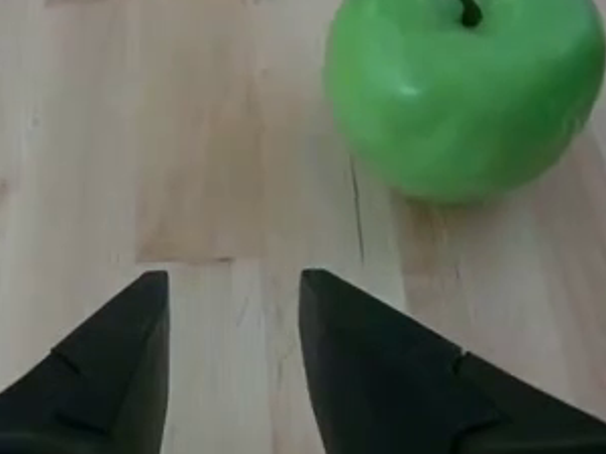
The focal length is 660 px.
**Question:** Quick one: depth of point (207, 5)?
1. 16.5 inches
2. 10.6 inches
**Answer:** 2

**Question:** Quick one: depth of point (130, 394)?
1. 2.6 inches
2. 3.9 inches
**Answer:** 1

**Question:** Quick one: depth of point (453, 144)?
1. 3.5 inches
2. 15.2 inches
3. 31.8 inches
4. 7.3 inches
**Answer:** 4

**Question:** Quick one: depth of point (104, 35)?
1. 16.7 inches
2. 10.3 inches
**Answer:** 2

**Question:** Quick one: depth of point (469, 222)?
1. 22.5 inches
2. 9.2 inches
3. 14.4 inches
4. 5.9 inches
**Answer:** 2

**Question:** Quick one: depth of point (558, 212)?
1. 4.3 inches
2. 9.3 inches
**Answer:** 2

